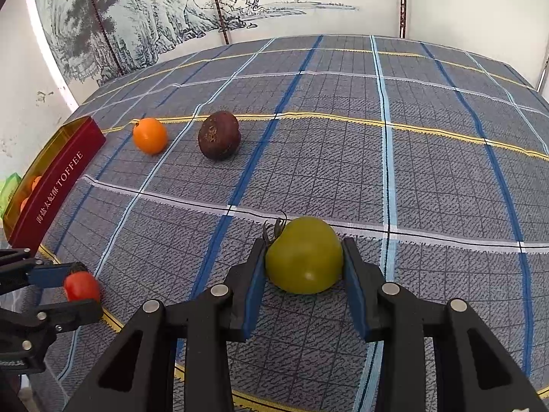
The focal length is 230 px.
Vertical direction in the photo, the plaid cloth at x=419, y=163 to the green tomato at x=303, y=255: down.
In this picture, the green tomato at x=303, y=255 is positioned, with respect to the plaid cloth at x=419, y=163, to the left.
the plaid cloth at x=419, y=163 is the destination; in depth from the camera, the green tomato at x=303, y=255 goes farther
